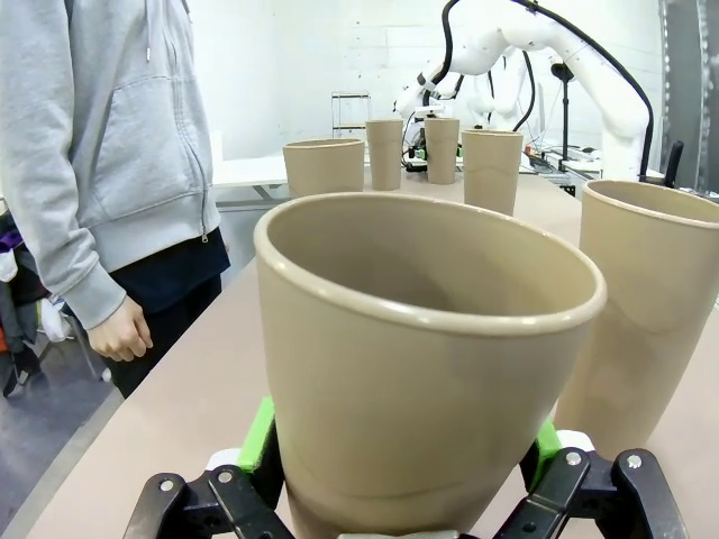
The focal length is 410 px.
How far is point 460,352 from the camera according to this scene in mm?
58

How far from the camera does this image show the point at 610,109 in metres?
0.801

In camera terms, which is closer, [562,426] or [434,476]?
[434,476]

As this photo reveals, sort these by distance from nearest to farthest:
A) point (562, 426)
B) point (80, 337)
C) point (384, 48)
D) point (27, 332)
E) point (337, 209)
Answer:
point (337, 209) → point (562, 426) → point (27, 332) → point (80, 337) → point (384, 48)

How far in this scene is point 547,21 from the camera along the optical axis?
2.542 ft

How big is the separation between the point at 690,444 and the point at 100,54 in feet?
2.468

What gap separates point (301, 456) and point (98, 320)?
1.699 feet

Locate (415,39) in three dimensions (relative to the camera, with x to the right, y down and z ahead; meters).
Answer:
(0.473, -2.142, 3.229)

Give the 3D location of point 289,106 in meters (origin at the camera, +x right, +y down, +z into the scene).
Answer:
(-0.676, -1.583, 3.503)

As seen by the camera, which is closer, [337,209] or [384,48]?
[337,209]

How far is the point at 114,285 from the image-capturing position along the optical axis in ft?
1.596

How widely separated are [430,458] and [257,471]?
5.0cm

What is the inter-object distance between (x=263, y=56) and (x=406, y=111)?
7.877 ft

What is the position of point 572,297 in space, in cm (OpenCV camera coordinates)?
(4.9, 0.5, 8.7)

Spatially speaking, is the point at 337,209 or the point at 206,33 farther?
the point at 206,33

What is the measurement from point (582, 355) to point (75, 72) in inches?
24.36

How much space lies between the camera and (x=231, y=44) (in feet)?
7.446

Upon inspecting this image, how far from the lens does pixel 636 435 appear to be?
0.181 m

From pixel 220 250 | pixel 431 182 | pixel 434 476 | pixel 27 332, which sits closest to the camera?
pixel 434 476

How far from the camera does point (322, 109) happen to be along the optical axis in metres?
3.519

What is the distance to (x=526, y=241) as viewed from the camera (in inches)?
4.04

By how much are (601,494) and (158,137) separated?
2.023 ft

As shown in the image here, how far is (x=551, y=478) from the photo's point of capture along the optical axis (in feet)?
0.256
